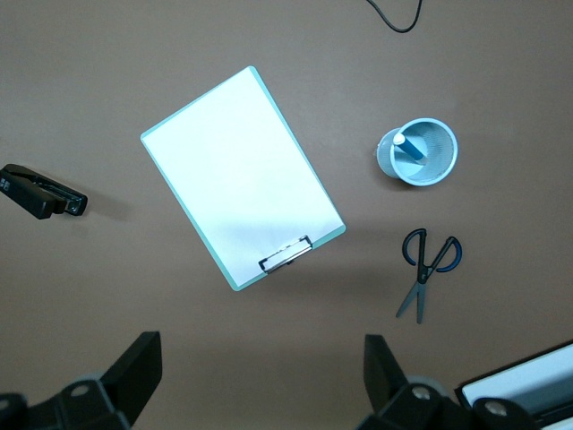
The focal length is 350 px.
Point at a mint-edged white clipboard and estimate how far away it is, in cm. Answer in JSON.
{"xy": [227, 154], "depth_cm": 57.0}
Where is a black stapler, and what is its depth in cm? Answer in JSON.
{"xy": [45, 197], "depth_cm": 51.1}
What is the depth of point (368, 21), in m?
0.534
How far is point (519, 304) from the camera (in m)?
0.577
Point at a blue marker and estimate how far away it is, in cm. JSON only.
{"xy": [400, 141], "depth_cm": 44.1}
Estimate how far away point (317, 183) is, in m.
0.568
